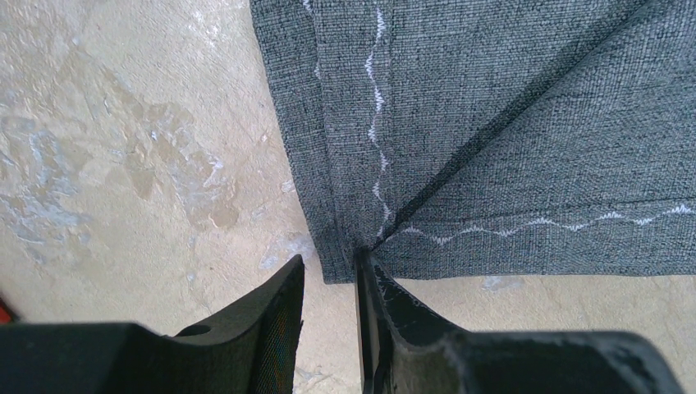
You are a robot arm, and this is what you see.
From this vantage point, how far off is the point at (x=75, y=144)?
=> approx. 143 mm
Which has the larger depth value, the point at (x=237, y=236) or the point at (x=382, y=107)?
=> the point at (x=237, y=236)
Is the camera more than 50 mm away from the point at (x=492, y=61)? Return a boolean.
=> true
How far off is the point at (x=492, y=61) from the point at (x=237, y=236)?
=> approx. 123 mm
distance camera the point at (x=539, y=199)
=> approx. 126 mm
